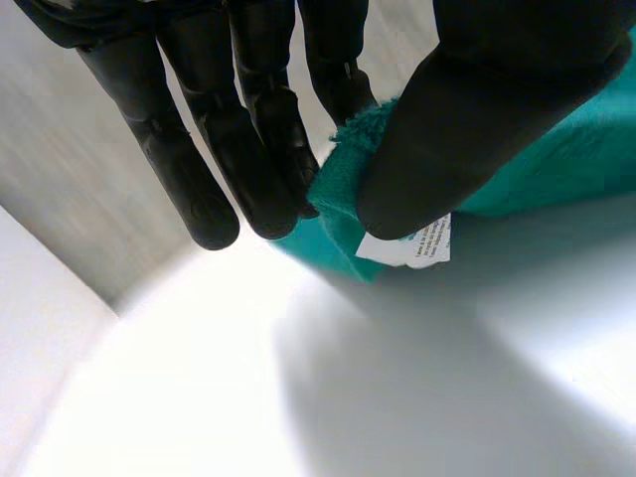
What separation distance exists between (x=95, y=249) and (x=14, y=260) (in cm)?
10.9

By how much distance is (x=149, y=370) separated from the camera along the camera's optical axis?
36.2 centimetres

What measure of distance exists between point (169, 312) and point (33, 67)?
0.348 meters

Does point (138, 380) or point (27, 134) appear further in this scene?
point (27, 134)

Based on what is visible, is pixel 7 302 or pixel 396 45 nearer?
pixel 7 302

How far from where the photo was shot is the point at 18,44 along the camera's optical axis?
470 mm

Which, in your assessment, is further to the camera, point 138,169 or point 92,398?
point 138,169

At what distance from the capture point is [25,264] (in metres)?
0.467

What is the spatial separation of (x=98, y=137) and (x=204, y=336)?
340 mm

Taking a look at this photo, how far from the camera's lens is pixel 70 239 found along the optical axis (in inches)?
21.49

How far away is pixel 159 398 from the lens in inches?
11.81

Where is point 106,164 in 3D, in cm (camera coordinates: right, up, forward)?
(-28.9, 10.6, 52.9)

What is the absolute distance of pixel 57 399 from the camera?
1.238 feet

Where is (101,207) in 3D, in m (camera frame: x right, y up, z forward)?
(-0.304, 0.049, 0.543)

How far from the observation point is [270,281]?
353 mm

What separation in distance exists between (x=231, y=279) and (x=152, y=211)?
0.686 feet

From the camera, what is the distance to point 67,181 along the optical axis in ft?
1.719
